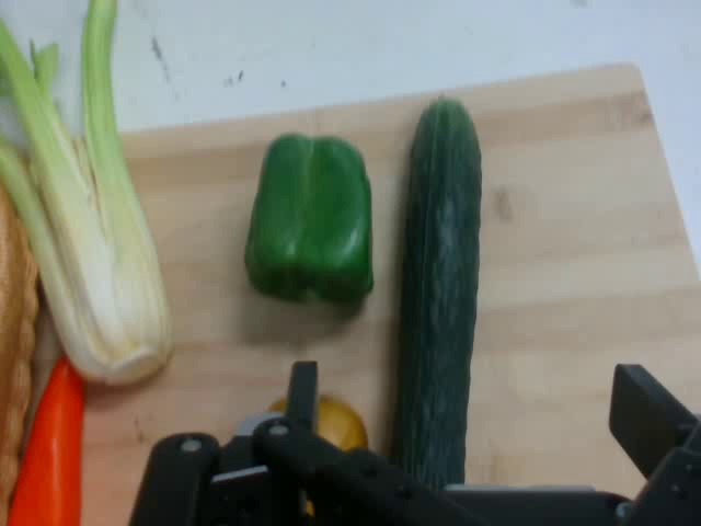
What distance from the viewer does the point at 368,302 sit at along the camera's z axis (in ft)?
1.18

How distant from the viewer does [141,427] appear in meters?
0.35

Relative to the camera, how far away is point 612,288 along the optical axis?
0.35m

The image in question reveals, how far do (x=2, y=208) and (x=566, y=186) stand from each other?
302 mm

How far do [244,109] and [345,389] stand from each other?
0.619 ft

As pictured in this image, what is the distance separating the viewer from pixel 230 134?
1.312ft

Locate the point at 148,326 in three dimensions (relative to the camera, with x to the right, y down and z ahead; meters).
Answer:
(-0.104, 0.033, 0.341)

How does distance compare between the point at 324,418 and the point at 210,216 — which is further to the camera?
the point at 210,216

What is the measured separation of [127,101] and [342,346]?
216 millimetres

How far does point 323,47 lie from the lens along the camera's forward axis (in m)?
0.42

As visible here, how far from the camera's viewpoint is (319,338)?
356mm

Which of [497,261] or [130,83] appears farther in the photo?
[130,83]

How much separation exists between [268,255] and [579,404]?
171 millimetres

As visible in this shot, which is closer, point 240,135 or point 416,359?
point 416,359

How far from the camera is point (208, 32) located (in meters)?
0.44

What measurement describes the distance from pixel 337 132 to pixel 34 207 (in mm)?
173

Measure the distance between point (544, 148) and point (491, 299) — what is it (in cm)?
9.4

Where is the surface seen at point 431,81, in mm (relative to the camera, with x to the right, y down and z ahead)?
(49, -111, 407)

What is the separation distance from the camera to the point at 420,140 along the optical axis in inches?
14.24

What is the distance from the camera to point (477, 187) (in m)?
0.35

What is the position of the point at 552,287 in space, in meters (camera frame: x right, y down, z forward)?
(0.106, 0.013, 0.352)
